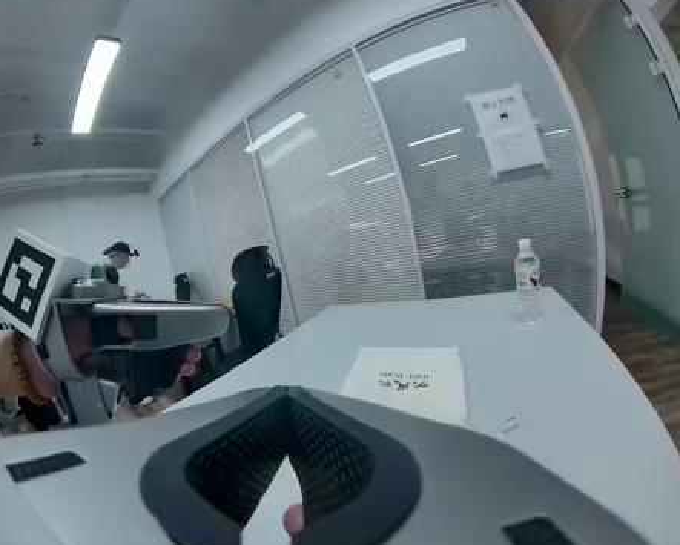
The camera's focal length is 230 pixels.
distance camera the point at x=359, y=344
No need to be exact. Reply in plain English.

Approximately 2 ft.

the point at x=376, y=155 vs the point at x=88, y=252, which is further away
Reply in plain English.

That would be the point at x=88, y=252.

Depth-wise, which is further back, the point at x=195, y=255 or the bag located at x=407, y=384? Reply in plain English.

The point at x=195, y=255, by depth.

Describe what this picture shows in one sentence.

A wide-angle view from a gripper looks over a pale table with a bottle and a white cloth-like item on it, in an office with glass partitions and a person in a dark cap in the background.

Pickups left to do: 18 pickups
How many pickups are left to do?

18 pickups

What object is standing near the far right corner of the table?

It is a clear plastic bottle with a white cap.

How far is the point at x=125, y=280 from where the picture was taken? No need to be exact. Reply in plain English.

Close to 8 ft.

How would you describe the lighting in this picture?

Cool, fairly dim indoor lighting

